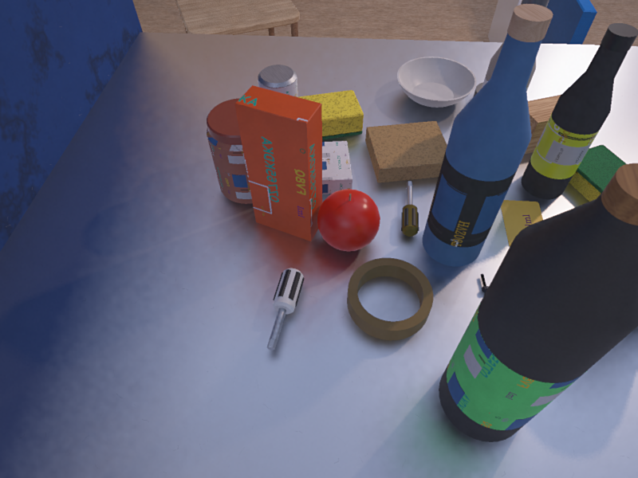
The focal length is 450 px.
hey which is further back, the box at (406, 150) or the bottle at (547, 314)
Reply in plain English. The more distant is the box.
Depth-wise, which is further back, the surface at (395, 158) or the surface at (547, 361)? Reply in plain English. The surface at (395, 158) is more distant.
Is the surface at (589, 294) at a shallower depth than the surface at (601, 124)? yes
